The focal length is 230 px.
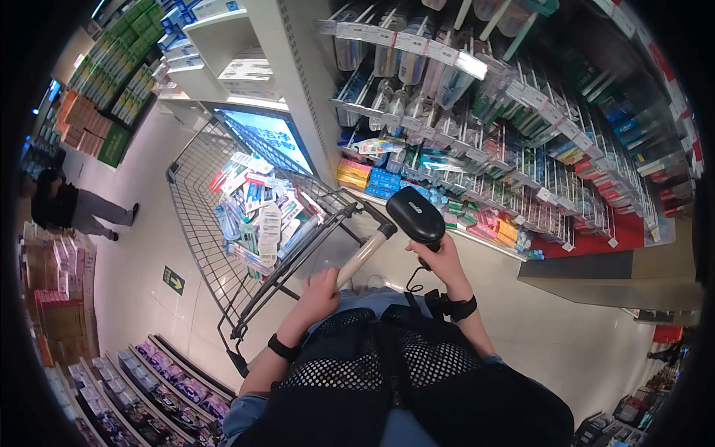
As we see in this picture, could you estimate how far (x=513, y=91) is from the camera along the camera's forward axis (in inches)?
12.88

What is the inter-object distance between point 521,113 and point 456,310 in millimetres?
616

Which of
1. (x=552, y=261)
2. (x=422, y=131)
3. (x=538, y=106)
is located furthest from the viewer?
(x=552, y=261)

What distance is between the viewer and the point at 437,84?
1.715 feet

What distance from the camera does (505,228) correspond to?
1.210m

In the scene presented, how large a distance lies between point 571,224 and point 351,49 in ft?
4.716

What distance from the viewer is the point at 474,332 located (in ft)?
1.133

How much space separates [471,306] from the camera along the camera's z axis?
358 mm

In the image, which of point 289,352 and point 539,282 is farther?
point 539,282

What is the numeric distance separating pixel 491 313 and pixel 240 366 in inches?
64.13

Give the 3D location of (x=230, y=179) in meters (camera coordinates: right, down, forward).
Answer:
(-0.612, -0.234, 0.920)

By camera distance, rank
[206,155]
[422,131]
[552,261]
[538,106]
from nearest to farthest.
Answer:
1. [538,106]
2. [422,131]
3. [206,155]
4. [552,261]

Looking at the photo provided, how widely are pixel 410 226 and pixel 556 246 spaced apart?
1.231 meters

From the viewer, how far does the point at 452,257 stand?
358 millimetres

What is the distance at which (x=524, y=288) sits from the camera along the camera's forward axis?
1421 mm

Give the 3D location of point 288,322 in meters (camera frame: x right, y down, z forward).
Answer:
(-0.131, 0.163, 0.365)

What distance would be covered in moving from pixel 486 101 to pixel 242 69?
2.411 feet

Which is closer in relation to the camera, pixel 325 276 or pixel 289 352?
pixel 289 352

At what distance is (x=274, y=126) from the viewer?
837 mm

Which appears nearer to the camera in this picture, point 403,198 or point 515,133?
point 403,198

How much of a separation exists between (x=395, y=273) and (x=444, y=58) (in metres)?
1.266

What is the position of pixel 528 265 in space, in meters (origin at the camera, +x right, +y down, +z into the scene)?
(1.268, 0.271, 1.393)

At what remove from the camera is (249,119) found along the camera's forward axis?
836 mm
